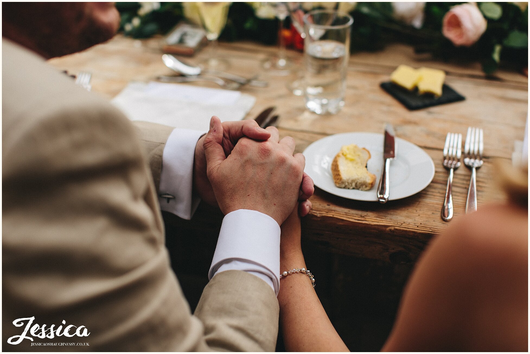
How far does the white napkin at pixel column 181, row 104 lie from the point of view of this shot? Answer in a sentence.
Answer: Measured from the camera, the white napkin at pixel column 181, row 104 is 0.768 m away.
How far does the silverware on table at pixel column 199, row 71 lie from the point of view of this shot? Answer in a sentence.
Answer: Measured from the camera, the silverware on table at pixel column 199, row 71 is 0.868 m away.
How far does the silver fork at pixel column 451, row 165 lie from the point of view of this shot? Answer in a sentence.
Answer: Measured from the camera, the silver fork at pixel column 451, row 165 is 0.608 m away.
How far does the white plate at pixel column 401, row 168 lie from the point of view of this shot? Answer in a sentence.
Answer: Measured from the camera, the white plate at pixel column 401, row 168 is 0.596 m away.
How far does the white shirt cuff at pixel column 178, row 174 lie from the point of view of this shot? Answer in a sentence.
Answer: Measured from the camera, the white shirt cuff at pixel column 178, row 174 is 0.599 m away.
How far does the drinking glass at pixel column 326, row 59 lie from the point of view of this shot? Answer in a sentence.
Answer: Measured from the camera, the drinking glass at pixel column 326, row 59 is 0.734 m away.
